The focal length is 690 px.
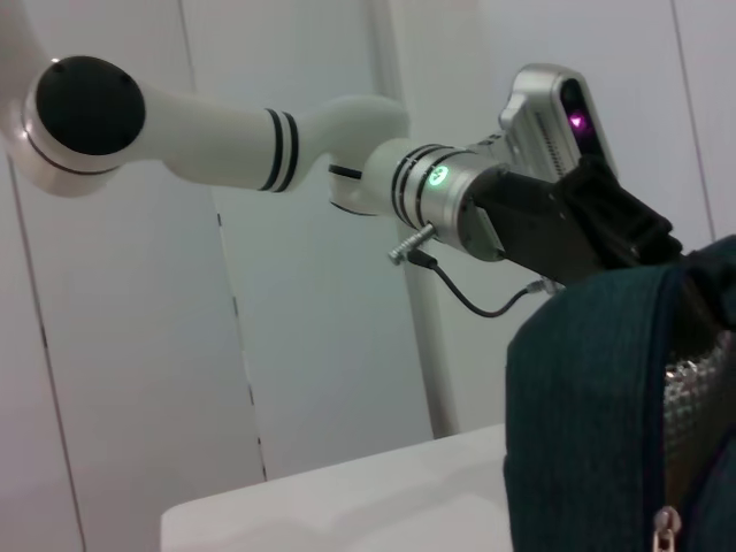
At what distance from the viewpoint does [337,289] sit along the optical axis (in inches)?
56.97

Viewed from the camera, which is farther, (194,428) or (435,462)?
(194,428)

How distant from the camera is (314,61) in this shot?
142.4 cm

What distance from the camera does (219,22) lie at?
1.428 m

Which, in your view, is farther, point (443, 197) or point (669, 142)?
point (669, 142)

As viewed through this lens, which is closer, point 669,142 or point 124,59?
point 669,142

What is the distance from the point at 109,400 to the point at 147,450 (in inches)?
5.11

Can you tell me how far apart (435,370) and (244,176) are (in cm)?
105.0

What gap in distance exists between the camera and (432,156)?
0.415m

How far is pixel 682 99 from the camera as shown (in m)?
0.722

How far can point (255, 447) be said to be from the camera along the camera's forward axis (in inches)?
58.00

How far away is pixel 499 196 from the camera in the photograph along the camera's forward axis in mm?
359

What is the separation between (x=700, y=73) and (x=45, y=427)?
1.329 m

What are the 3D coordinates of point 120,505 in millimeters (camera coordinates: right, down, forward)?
(-532, 472, 1461)

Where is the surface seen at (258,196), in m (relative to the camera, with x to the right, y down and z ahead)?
(-0.242, -0.170, 1.431)

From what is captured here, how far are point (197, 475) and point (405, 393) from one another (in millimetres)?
473

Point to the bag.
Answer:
[587,403]

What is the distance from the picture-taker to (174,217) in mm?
1429
